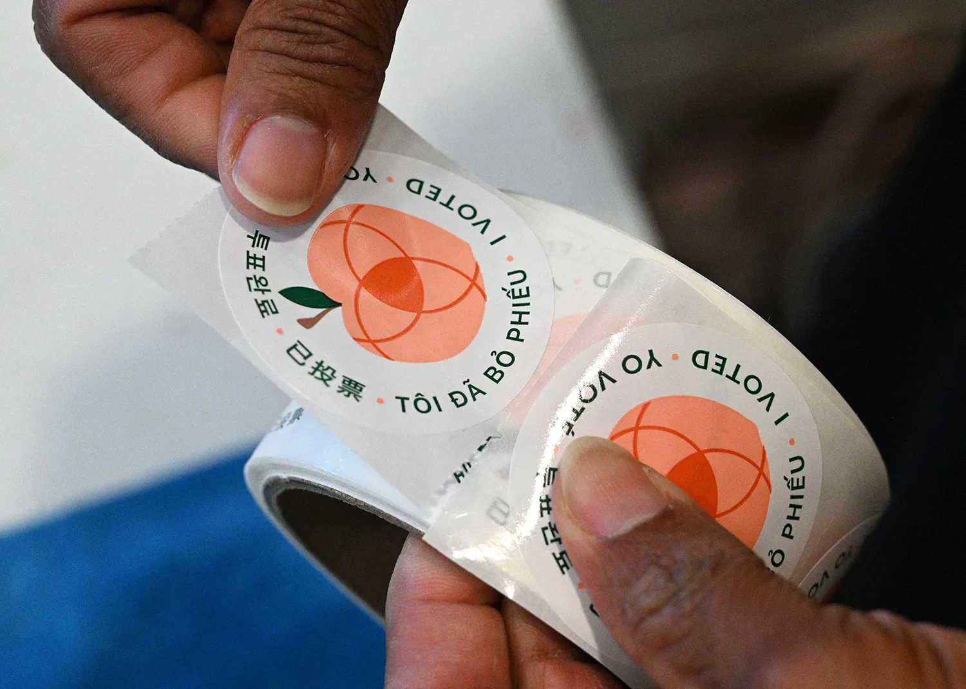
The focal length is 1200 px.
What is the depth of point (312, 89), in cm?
18.5
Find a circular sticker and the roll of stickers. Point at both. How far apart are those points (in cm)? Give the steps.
Circular sticker: pixel (396, 299), depth: about 18.5 cm
Roll of stickers: pixel (510, 382), depth: about 18.1 cm
Offset in the image plane: about 2.2 cm
Depth offset = 18.5 - 18.1 = 0.4 cm
Distance = sqrt(offset in the image plane^2 + depth offset^2) = sqrt(2.2^2 + 0.4^2) = 2.2 cm
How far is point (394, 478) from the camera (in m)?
0.177
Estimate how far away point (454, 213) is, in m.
0.189
